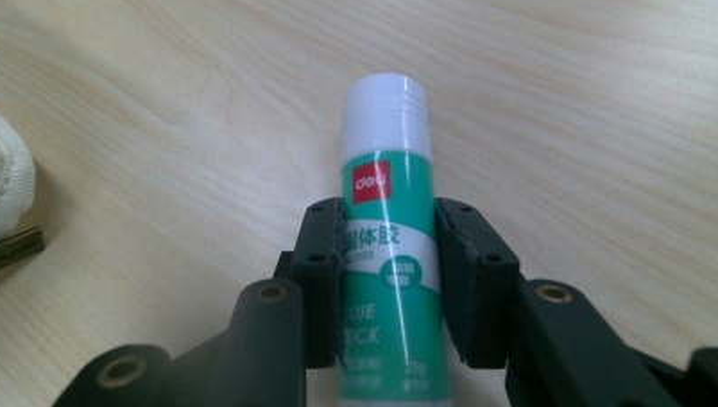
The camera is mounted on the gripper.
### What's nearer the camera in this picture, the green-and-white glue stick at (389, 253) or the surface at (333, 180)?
the green-and-white glue stick at (389, 253)

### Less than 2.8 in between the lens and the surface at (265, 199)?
nope

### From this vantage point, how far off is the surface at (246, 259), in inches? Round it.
5 in

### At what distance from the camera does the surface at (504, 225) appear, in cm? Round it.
12 cm

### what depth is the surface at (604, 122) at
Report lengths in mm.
136 mm

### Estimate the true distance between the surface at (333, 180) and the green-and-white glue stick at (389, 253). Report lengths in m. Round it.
0.05 m

